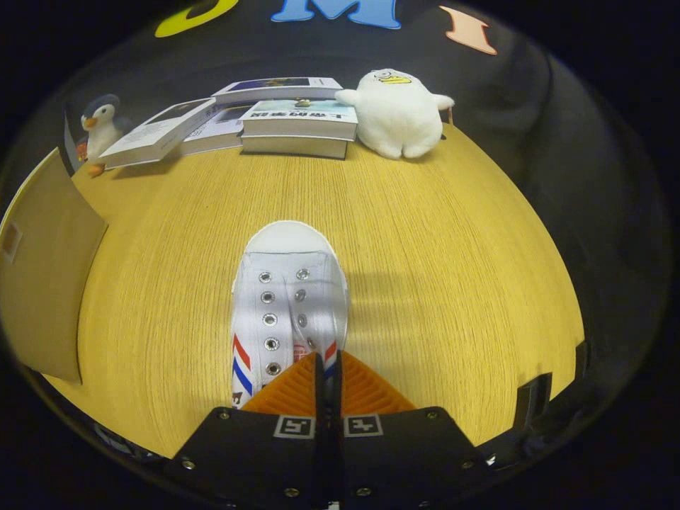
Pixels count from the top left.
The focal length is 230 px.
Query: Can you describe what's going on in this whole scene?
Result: A gripper with orange fingers is positioned at the near end of a white sneaker on a light wood-grain table. Behind the shoe are several stacked books with plush toys on either side. The backdrop is black, with colourful letters across the top.
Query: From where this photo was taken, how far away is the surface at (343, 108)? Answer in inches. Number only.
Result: 11.9
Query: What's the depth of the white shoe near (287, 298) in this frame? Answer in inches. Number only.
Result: 5.9
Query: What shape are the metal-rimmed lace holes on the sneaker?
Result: Round, like small rings
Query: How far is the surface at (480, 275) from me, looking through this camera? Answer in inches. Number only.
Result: 9.3
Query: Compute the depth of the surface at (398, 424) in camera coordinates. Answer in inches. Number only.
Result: 2.4
